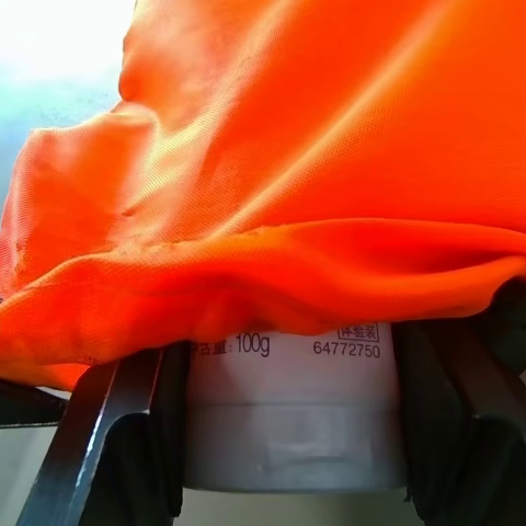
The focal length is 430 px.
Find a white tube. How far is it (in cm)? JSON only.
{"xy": [293, 418], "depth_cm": 6.7}
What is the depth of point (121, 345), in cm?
6.2
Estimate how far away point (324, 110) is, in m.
0.075
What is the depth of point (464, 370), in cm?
6.2
